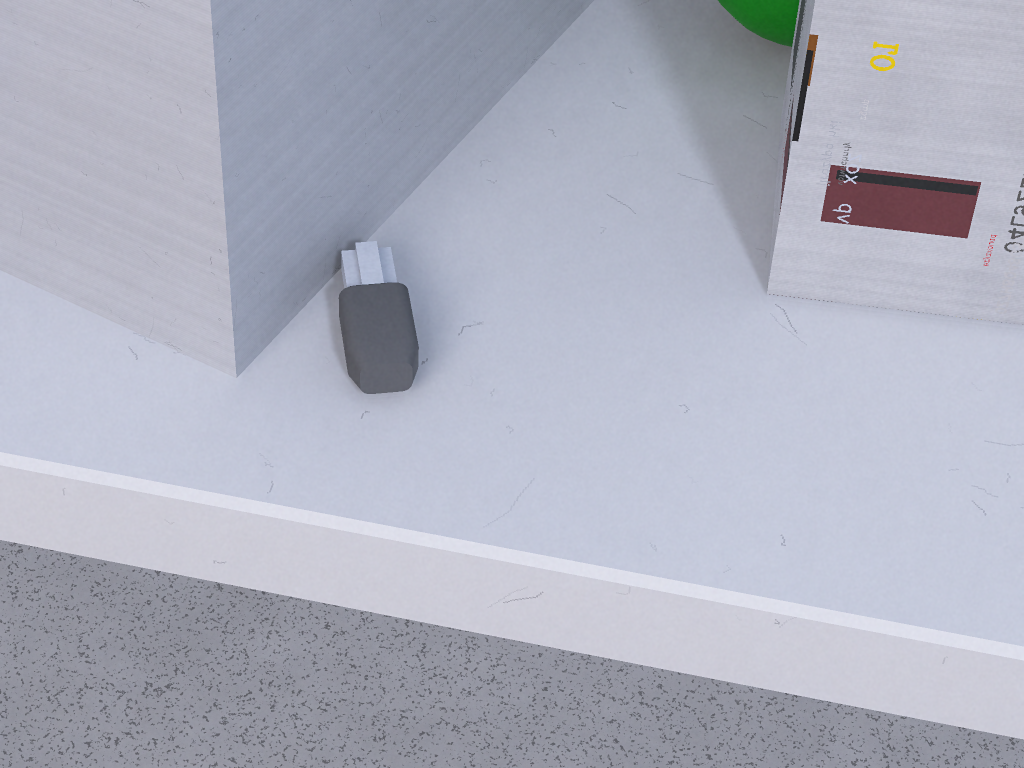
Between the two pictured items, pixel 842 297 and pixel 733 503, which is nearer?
pixel 733 503

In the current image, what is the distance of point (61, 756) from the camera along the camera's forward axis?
4.224 feet

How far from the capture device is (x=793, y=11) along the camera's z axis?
0.567 meters

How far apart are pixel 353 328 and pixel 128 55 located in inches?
3.27

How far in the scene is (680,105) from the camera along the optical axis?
58.2 cm

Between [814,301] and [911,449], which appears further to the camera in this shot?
[814,301]

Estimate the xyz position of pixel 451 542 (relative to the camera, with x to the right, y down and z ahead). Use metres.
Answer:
(-0.013, 0.034, 0.477)

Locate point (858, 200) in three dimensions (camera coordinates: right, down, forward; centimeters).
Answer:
(7.8, -4.1, 50.9)

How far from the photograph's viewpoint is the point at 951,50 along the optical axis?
0.476m

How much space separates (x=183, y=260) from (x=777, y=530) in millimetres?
141

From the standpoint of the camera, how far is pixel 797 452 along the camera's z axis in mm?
498

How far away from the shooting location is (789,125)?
52.2 centimetres

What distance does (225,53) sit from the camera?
0.446 meters

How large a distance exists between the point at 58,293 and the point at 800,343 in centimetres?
17.3

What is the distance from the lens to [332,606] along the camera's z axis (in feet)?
4.499

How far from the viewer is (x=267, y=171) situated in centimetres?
48.2

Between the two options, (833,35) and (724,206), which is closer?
(833,35)

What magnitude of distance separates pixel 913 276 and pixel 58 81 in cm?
19.9

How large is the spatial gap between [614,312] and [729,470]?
2.14 inches

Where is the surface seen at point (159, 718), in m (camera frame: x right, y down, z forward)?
(-0.205, 0.194, 1.308)

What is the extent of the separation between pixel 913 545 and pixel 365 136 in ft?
0.509
